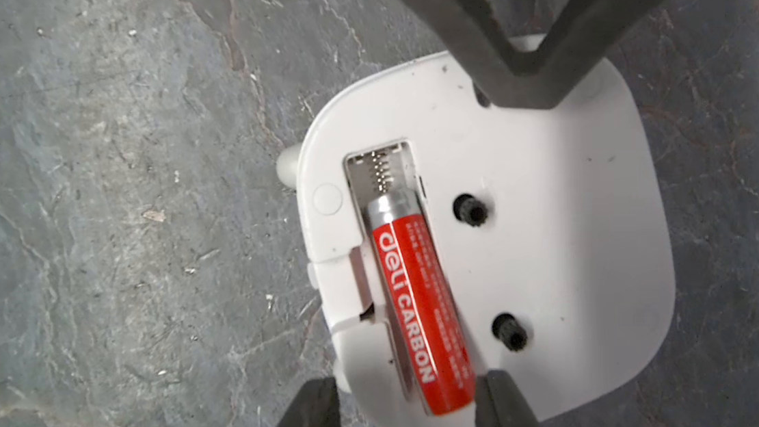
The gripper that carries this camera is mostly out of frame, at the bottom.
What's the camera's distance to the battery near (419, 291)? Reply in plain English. It's 10.6 cm away.
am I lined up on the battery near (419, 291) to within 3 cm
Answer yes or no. Yes.
